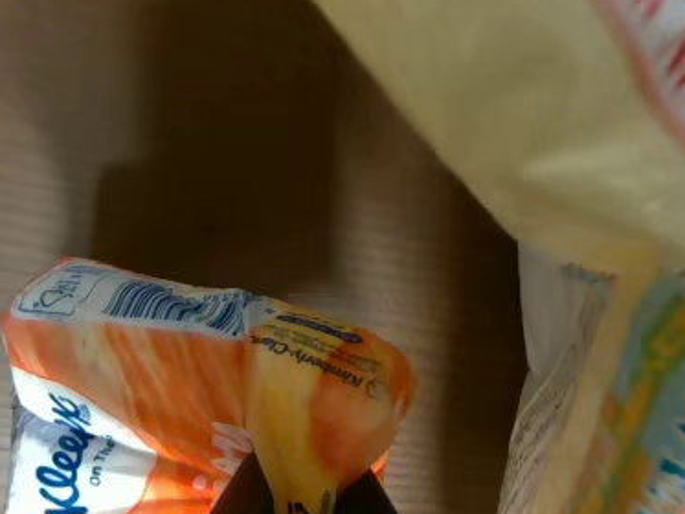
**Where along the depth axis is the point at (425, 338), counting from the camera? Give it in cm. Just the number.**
15.9

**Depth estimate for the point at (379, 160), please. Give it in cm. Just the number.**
14.5

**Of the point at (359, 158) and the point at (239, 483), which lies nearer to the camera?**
point at (239, 483)

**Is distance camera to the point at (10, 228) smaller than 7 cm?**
No

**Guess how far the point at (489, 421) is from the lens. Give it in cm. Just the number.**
17.1

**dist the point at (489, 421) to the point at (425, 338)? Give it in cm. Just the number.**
3.4

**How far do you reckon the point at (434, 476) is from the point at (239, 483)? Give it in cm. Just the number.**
10.6

